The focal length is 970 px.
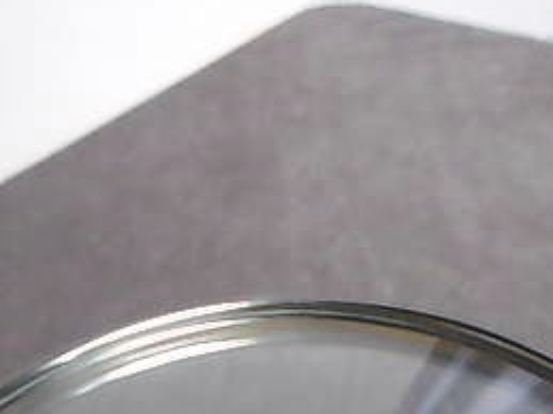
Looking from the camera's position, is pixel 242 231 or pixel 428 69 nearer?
pixel 242 231

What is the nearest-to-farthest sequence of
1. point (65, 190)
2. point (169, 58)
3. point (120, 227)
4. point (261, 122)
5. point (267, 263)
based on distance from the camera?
point (267, 263) < point (120, 227) < point (65, 190) < point (261, 122) < point (169, 58)

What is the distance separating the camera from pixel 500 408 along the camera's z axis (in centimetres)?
18.0

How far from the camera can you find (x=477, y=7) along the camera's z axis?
45.60 inches

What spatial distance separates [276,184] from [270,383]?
452mm

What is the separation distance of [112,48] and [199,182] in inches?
5.41

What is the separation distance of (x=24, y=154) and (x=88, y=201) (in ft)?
0.246

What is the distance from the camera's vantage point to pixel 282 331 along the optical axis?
0.192 metres

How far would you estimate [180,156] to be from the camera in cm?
67.5

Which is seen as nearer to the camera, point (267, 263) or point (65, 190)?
point (267, 263)

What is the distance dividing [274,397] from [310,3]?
74.2 cm

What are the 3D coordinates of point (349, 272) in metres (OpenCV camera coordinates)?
(0.042, 0.037, 0.552)

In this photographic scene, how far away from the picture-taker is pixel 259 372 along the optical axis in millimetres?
188

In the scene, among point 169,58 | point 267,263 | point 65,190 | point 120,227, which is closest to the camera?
point 267,263

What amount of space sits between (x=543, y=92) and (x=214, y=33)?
266mm

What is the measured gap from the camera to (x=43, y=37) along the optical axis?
661 mm

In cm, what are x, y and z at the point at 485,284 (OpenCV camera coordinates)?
(11.6, 4.3, 53.4)

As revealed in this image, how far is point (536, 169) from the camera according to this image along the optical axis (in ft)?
2.067

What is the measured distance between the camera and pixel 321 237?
58.3 cm

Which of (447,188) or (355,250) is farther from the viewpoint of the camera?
(447,188)

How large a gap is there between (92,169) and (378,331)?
503 mm

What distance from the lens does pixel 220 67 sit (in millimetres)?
798

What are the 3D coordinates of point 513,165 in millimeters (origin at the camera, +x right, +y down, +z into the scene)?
(156, -27, 637)
